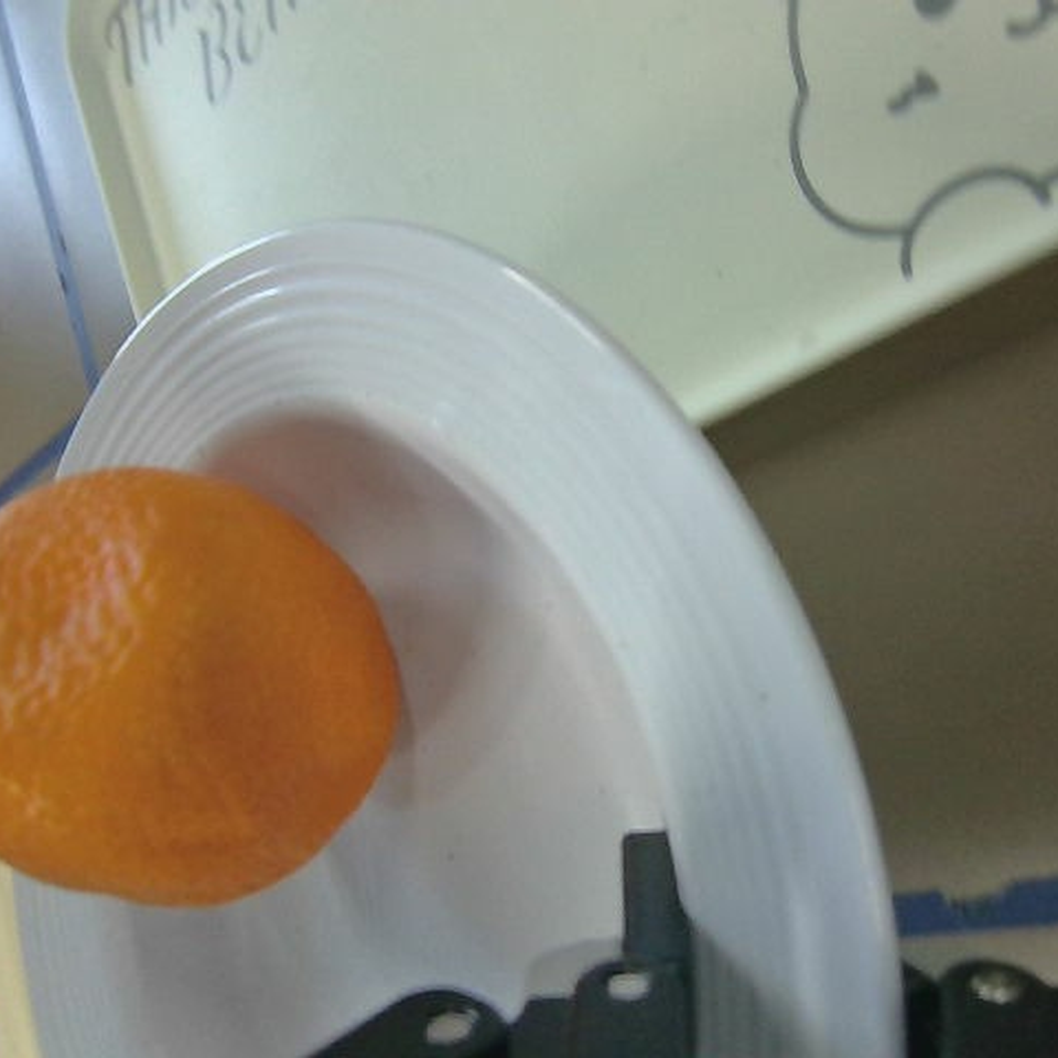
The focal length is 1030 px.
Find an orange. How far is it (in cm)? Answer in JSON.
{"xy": [155, 673], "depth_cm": 16.3}
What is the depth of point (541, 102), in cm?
28.2
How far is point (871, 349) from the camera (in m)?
0.233
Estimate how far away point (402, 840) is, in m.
0.208
